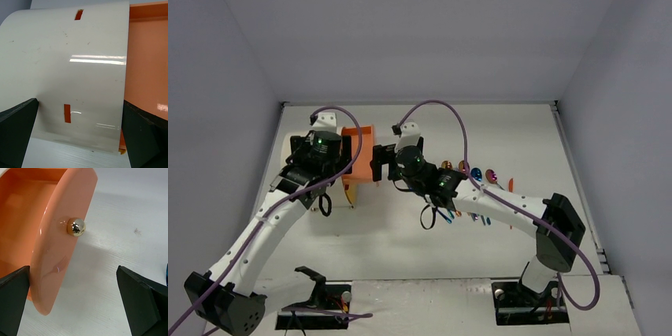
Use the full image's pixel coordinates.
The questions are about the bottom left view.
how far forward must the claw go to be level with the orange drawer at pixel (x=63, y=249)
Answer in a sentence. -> I'd say 0.026 meters.
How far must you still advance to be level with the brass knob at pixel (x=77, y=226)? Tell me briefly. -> Approx. 0.038 meters.
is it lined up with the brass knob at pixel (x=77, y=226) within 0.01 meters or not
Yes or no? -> No.
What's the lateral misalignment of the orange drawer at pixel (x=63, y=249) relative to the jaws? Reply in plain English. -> Roughly 0.011 meters to the left for the orange drawer at pixel (x=63, y=249).
